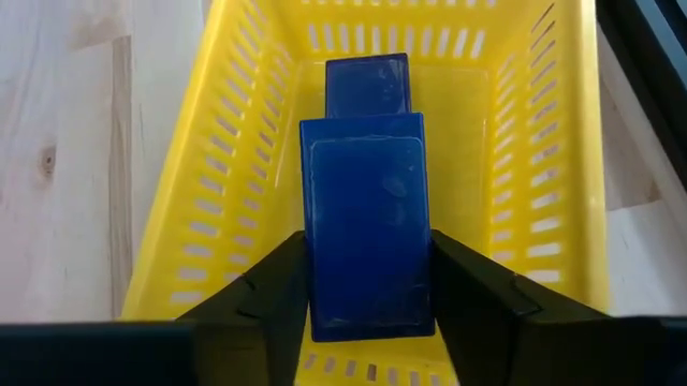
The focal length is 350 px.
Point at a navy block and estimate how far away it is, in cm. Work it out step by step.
Pixel: (368, 231)
Endpoints: (361, 118), (374, 338)
Span in the image = √((374 - 361)² + (338 - 118)²) = 220 px
True span ≈ 5.9 cm
Distance from the camera = focal length × true span / span in the image = 350 × 5.9 / 220 = 9.4 cm
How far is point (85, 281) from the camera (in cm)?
16.1
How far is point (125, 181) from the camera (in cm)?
17.3
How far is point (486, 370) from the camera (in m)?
0.069
